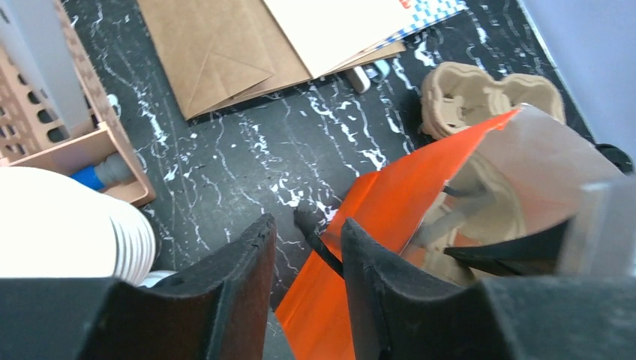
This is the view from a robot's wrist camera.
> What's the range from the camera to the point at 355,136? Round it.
approximately 0.45 meters
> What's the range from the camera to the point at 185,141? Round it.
approximately 0.39 meters
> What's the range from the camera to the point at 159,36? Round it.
approximately 0.38 meters
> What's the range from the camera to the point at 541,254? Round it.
approximately 0.17 meters
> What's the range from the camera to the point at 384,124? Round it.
approximately 0.47 meters
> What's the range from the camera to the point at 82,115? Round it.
approximately 0.27 meters
